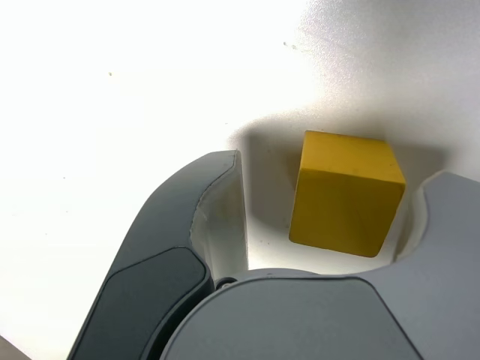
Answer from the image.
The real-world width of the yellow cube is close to 1.5 inches.
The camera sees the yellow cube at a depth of 4.5 inches.
